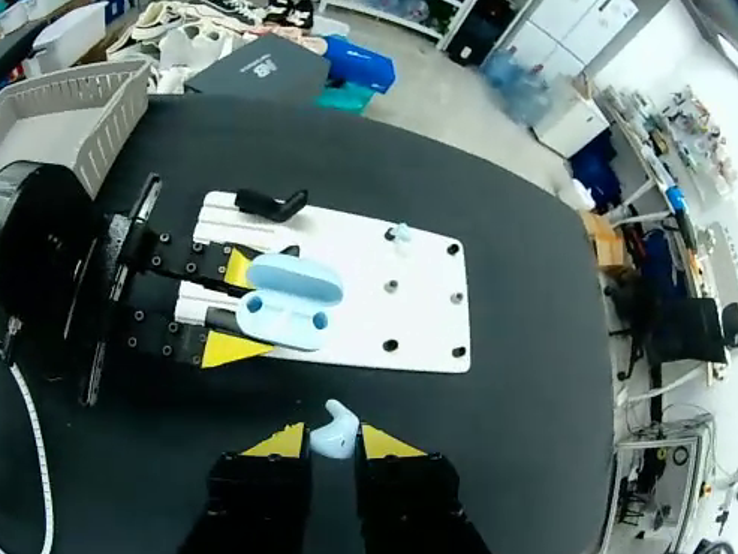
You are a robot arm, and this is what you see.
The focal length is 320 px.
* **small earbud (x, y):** (x=400, y=234)
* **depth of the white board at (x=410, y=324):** 12.4 inches
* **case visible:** YES
